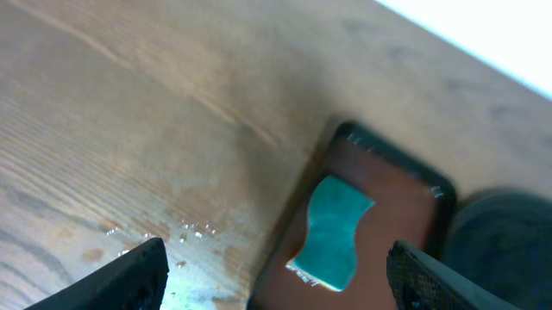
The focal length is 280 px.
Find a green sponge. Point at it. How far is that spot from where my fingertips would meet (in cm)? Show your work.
Where the fingertips would meet: pixel (275, 254), depth: about 9.5 cm
Green sponge: pixel (324, 261), depth: about 31.6 cm
Ahead = object depth - fingertip depth = 31.6 - 9.5 = 22.1 cm
Right of the fingertips: about 5.3 cm
Down from the fingertips: about 8.6 cm
Straight-line distance = sqrt(ahead^2 + right^2 + down^2) = sqrt(22.1^2 + 5.3^2 + 8.6^2) = 24.3 cm
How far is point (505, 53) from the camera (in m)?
0.485
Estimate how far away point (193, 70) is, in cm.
38.9
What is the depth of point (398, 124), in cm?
42.6
